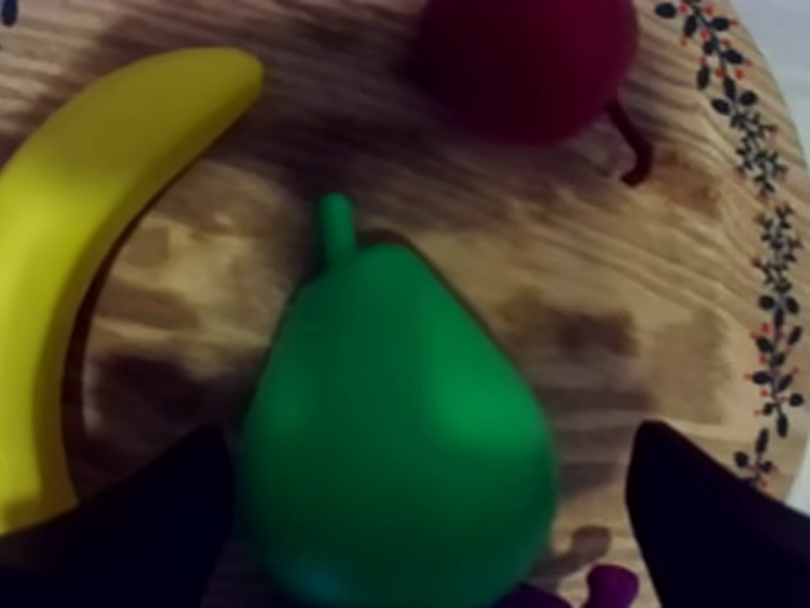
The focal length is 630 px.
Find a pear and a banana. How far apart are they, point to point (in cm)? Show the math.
Pear: at (385, 388), depth ≈ 10.6 cm
Banana: at (37, 275), depth ≈ 9.6 cm
Gap in the image plane ≈ 6.7 cm
Depth gap = 10.6 - 9.6 = 1.0 cm
Distance = √(gap in the image plane² + depth gap²) = √(6.7² + 1.0²) = 6.8 cm
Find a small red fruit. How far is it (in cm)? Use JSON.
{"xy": [524, 67], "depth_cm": 11.7}
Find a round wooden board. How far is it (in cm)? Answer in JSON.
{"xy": [607, 308], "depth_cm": 16.7}
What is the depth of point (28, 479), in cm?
10.0
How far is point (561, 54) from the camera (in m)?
0.114
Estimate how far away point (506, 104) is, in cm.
12.4
